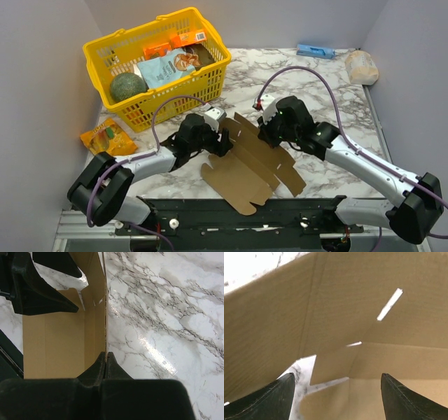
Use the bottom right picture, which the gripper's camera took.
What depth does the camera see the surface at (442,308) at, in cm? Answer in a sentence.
The surface at (442,308) has a depth from the camera of 13.1cm.

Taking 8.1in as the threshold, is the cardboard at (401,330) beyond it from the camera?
nope

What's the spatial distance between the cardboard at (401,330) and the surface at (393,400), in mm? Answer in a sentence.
The actual distance between the cardboard at (401,330) and the surface at (393,400) is close to 62mm.

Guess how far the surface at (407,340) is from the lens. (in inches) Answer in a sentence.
The camera sees the surface at (407,340) at a depth of 6.5in.

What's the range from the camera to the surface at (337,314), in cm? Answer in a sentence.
In this image, the depth of the surface at (337,314) is roughly 12.2cm.

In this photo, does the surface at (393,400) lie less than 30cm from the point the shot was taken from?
yep

